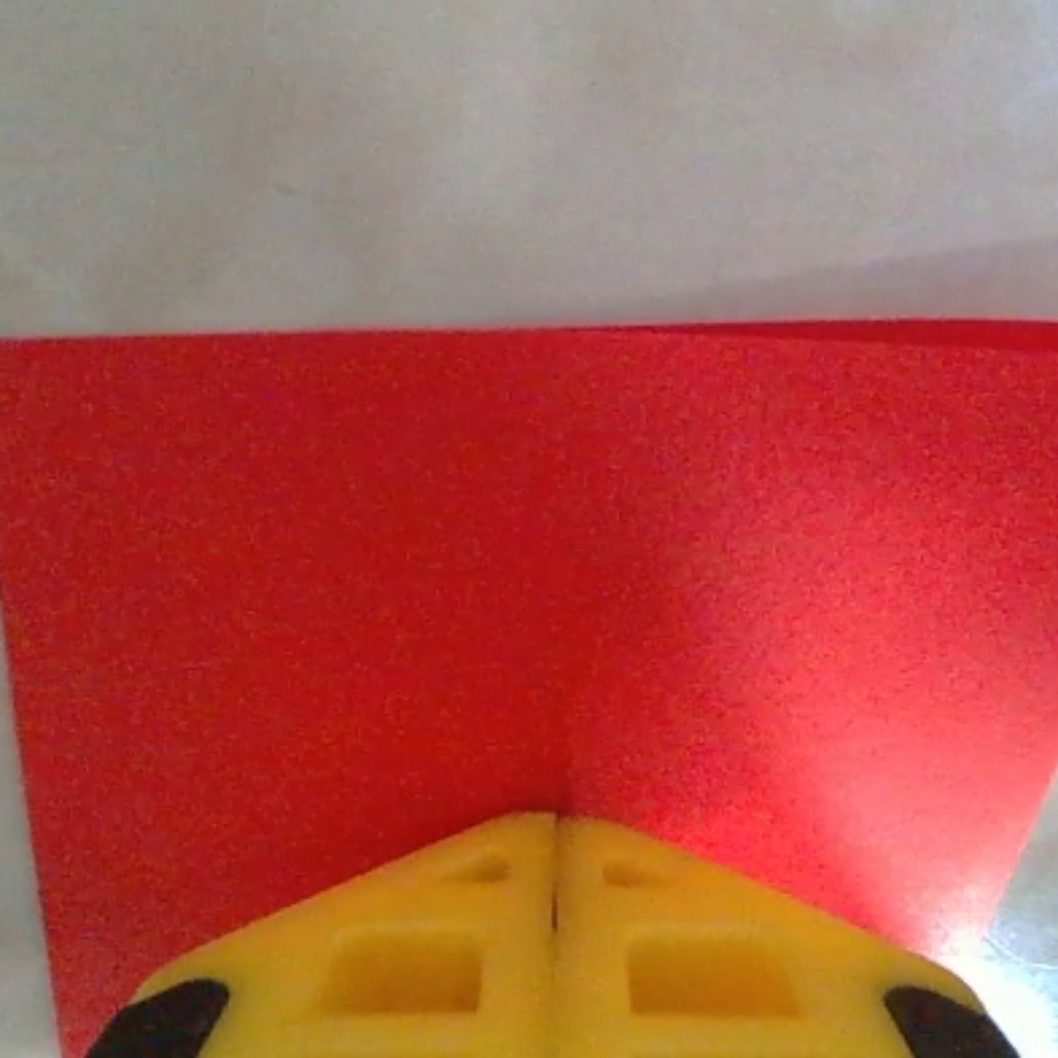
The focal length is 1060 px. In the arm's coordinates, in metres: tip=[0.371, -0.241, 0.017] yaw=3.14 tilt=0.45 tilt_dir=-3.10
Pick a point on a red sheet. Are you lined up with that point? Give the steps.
Red sheet: pixel (765, 596)
Spot straight below the gripper: (550, 862)
Offset right in the picture ≈ 0.018 m
Offset up in the picture ≈ 0.024 m
Picture right, in the arm's axes = (cos(yaw), sin(yaw)) = (cos(3.14), sin(3.14)) = (-1.000, 0.002)
Picture up, in the arm's axes = (-sin(yaw), cos(yaw)) = (-0.002, -1.000)
Move = offset right · picture right + offset up · picture up = 0.018 · (-1.000, 0.002) + 0.024 · (-0.002, -1.000) = (-0.018, -0.024) m
Goal = tip + move = (0.371, -0.241) + (-0.018, -0.024) = (0.353, -0.265) m
Distance to move = √((-0.018)² + (-0.024)²) = 0.030 m
Lined up (within 0.02 m)? 0.030 ≥ 0.02, so no
